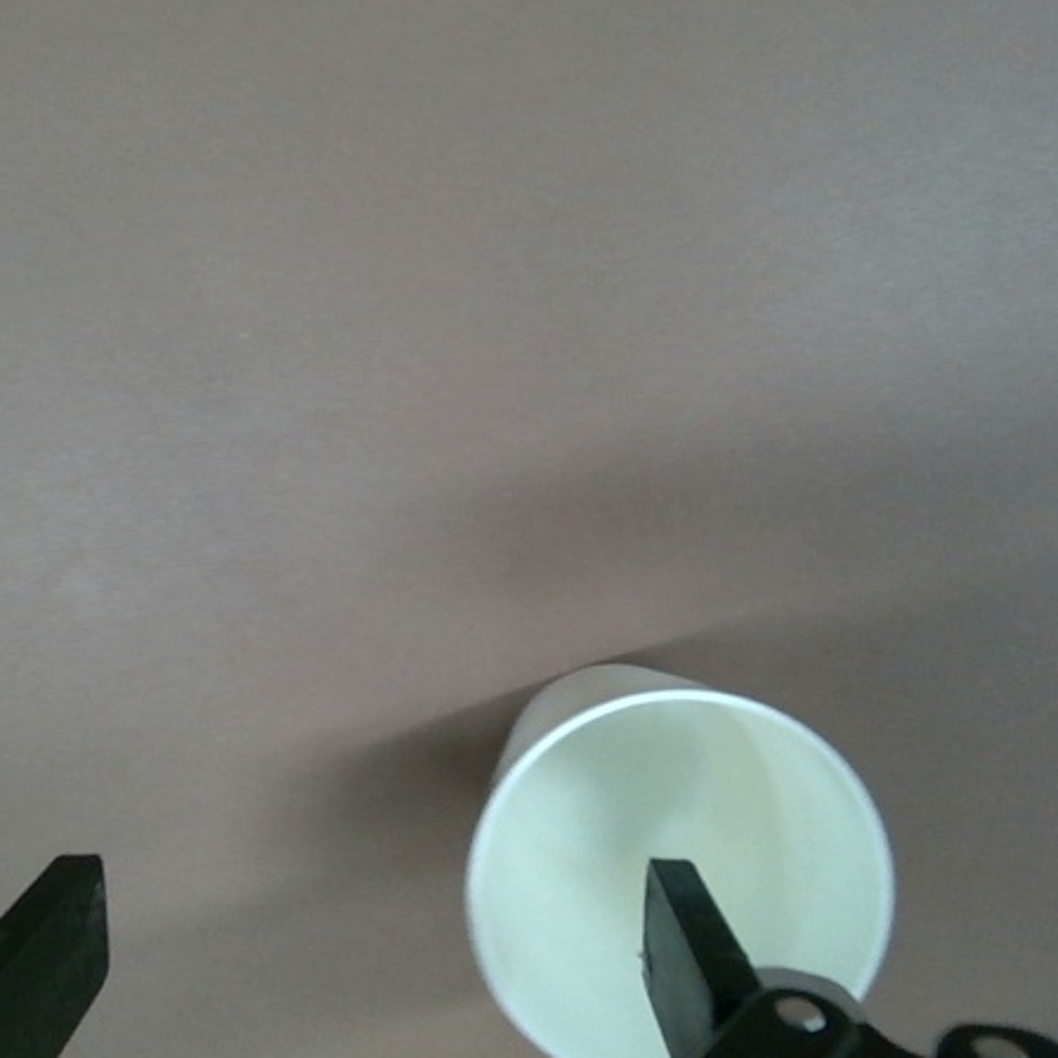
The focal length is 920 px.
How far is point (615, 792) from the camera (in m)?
0.247
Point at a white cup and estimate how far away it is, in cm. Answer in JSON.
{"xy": [631, 766], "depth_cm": 24.7}
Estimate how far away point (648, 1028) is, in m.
0.187
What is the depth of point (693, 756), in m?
0.245
